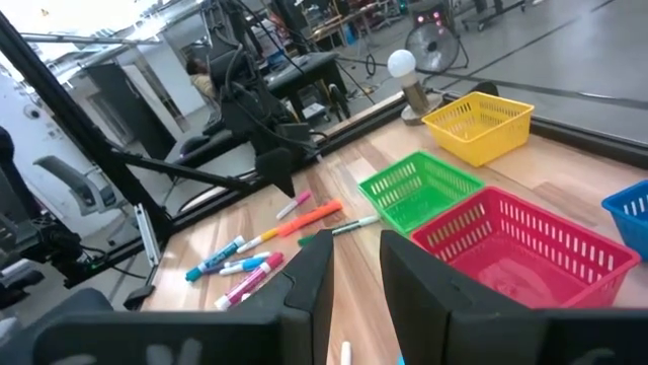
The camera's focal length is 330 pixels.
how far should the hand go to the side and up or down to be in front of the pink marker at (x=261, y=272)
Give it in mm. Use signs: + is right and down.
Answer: (-107, 244)
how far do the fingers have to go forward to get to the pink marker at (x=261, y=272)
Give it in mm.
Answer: 323
